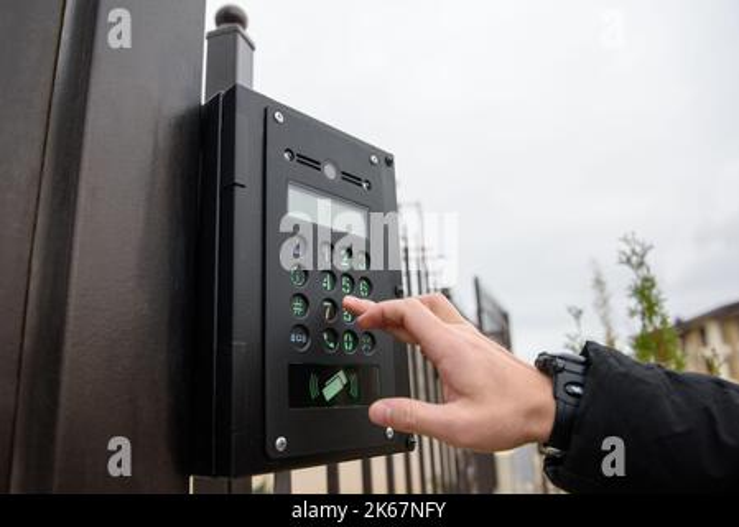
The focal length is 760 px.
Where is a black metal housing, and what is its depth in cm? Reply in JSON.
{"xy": [260, 290], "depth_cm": 50.6}
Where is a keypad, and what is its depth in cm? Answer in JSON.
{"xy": [329, 303], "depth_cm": 55.4}
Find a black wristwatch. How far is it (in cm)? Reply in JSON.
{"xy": [563, 394], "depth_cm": 52.5}
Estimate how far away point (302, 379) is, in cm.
51.9
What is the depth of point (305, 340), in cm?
52.9
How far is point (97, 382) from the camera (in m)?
0.45
